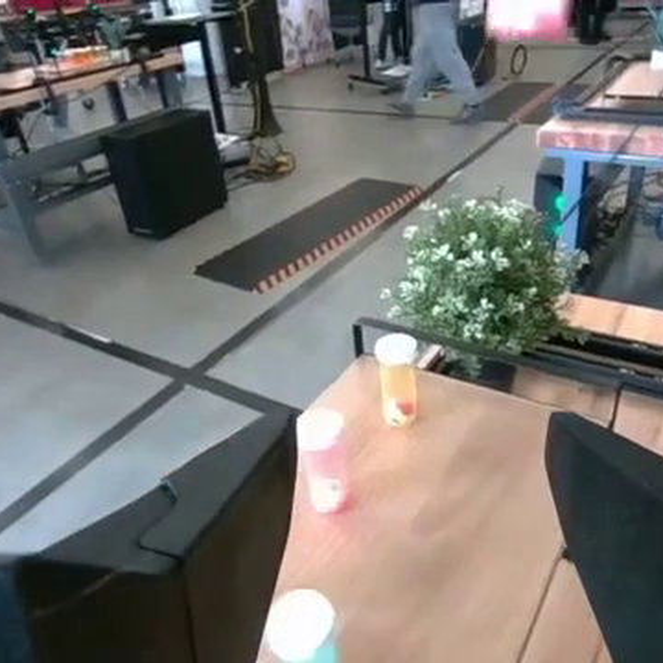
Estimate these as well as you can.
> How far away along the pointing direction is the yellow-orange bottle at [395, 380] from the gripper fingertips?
Approximately 26.7 cm.
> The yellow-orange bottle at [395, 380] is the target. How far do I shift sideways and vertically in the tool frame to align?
Left 0.1 cm, down 10.7 cm.
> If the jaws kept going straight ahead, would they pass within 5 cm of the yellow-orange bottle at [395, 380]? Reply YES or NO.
NO
